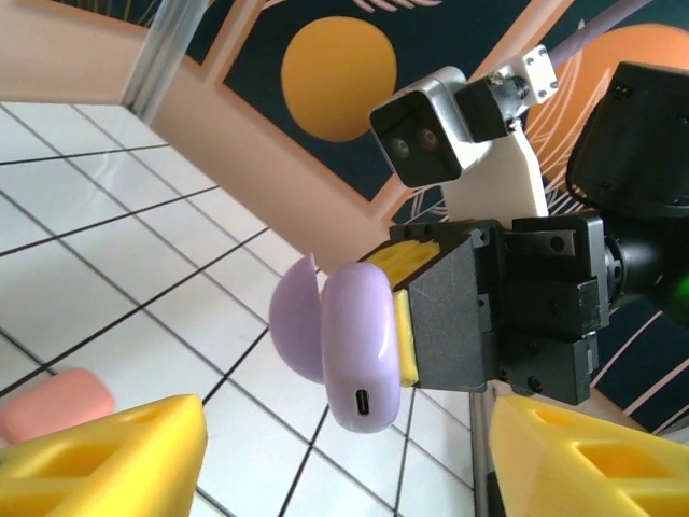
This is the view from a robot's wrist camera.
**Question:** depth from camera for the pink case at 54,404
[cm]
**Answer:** 26.0 cm

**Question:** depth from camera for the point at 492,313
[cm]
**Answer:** 17.0 cm

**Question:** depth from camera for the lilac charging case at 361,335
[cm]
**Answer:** 10.4 cm

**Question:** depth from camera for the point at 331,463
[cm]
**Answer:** 38.6 cm

